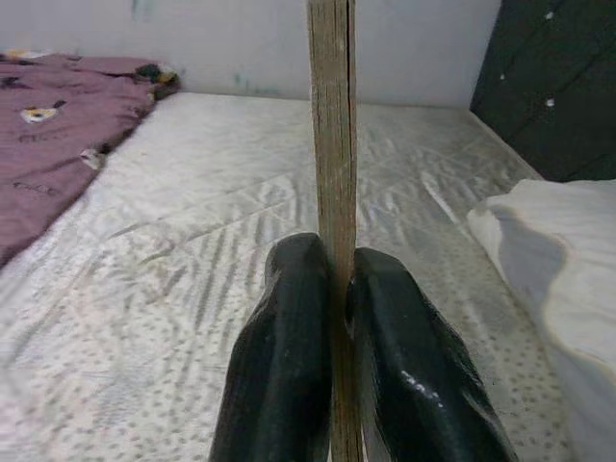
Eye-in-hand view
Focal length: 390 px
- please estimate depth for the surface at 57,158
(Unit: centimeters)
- About 84.9 cm
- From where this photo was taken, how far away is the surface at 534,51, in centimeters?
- About 104.3 cm
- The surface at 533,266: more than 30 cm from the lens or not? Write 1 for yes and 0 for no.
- 1
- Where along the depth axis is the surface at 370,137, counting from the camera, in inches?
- About 44.7 in
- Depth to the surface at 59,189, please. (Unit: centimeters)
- About 77.2 cm
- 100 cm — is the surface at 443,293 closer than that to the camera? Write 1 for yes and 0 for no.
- 1
